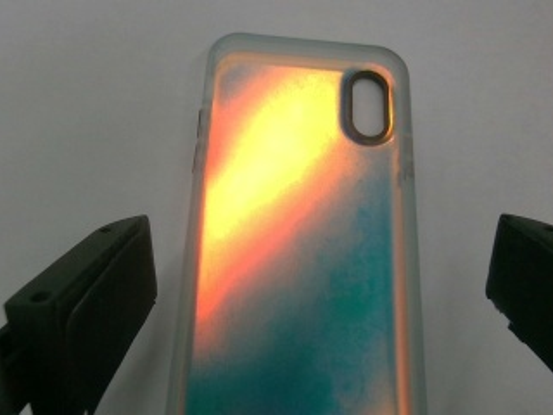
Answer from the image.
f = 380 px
Q1. Need the camera-distance difference: the spot at <527, 121> minus the spot at <443, 284>.
A1. About 21 mm.

Q2. What's the distance from my viewpoint to the phone case at <305, 260>?
A2. About 129 mm.

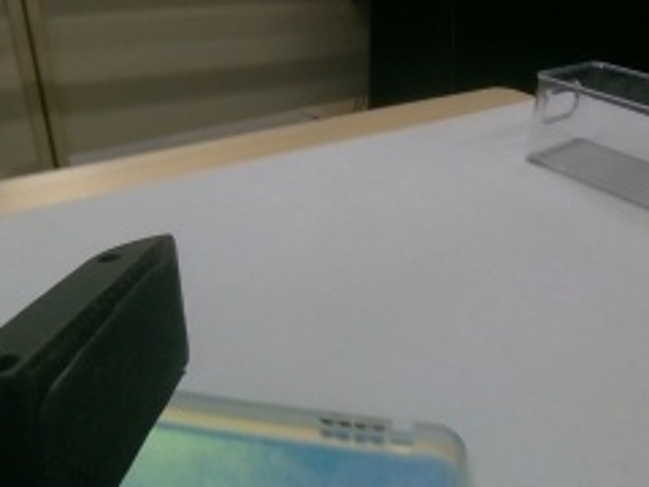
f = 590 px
Q3. Need the camera-distance difference: the spot at <631, 142> minus the phone case at <290, 482>.
A3. About 184 mm.

Q4. What's the distance from my viewpoint to the spot at <463, 98>?
A4. About 697 mm.

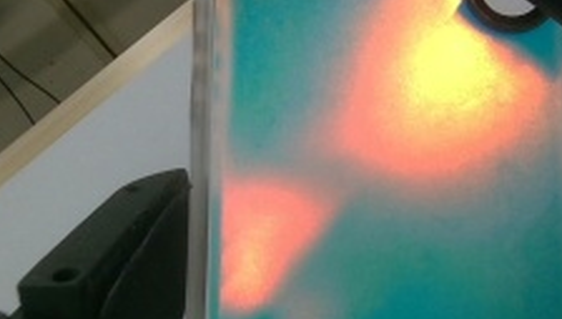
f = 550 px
Q5. What's the distance from my viewpoint to the spot at <51, 297>?
A5. About 64 mm.

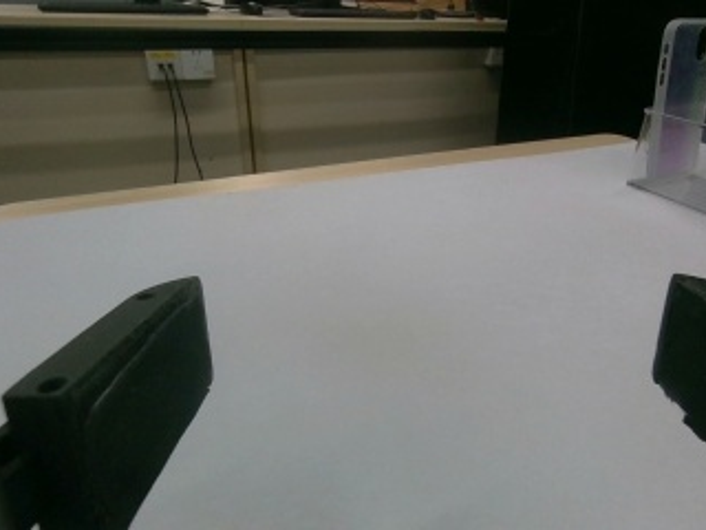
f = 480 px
Q6. What's the distance from my viewpoint to the case at <691, 100>?
A6. About 428 mm.

